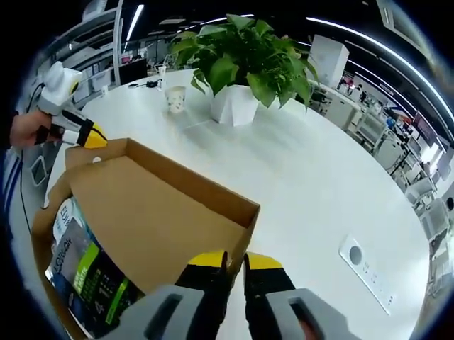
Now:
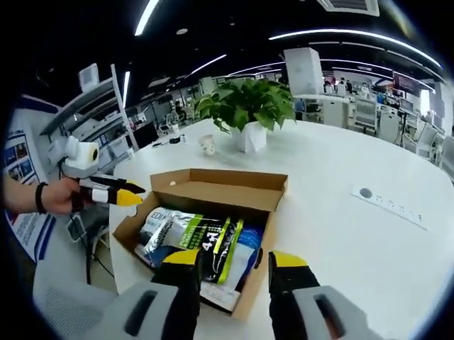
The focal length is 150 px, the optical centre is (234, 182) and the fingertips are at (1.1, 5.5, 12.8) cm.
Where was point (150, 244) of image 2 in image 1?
[53, 265]
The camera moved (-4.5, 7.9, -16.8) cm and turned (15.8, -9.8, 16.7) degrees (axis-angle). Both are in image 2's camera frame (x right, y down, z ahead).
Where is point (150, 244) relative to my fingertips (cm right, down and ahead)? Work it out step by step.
Match in image 1: (53, 265)
Lens distortion: too large to triangulate
Depth by eye ≈ 21.7 cm
Right of the camera ≈ -14.8 cm
Down from the camera ≈ 10.9 cm
Offset = (right, down, depth) − fingertips = (-14.8, 10.9, 21.7) − (1.1, 5.5, 12.8) = (-15.9, 5.4, 8.9) cm
Would closing now pinch that exact spot? no
